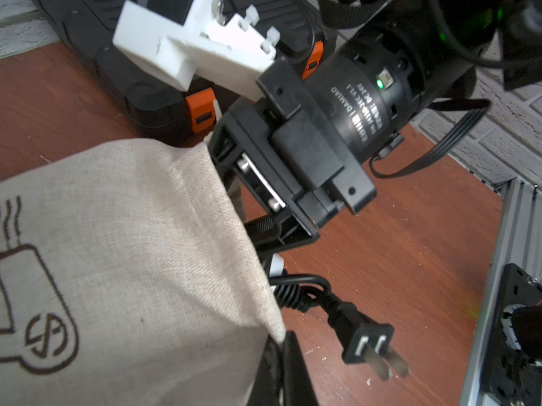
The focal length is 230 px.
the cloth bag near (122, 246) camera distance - 12.8 centimetres
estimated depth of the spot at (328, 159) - 9.9 centimetres
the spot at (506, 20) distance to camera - 9.7 centimetres
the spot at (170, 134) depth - 29.1 centimetres
